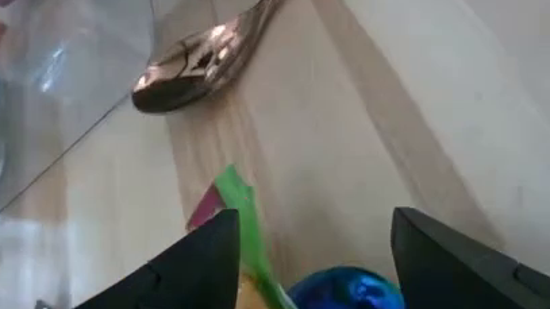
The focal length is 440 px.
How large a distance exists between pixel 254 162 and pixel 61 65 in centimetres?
21.0

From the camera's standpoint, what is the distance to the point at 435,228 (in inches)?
3.59

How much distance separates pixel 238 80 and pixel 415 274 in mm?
127

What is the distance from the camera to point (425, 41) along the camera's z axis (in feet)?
0.475

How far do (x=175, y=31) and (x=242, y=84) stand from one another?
7.0cm

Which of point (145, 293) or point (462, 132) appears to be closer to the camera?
point (145, 293)

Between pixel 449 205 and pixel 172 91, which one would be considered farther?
pixel 172 91

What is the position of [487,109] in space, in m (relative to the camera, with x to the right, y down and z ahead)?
(0.062, -0.013, 0.126)

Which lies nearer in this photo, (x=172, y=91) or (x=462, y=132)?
(x=462, y=132)

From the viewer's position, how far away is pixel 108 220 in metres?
0.222

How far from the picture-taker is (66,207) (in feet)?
0.826

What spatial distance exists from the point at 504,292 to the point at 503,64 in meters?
0.085

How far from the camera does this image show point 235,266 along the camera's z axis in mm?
95

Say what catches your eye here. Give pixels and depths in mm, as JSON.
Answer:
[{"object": "blue spoon", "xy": [354, 302], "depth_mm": 113}, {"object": "rose-gold spoon", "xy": [191, 60], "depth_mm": 189}]

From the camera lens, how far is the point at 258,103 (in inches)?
7.21

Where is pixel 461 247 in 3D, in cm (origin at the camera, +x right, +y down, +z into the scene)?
(3.5, 1.7, 8.1)

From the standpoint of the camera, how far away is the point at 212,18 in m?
0.220

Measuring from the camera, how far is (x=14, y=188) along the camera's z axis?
0.979 ft
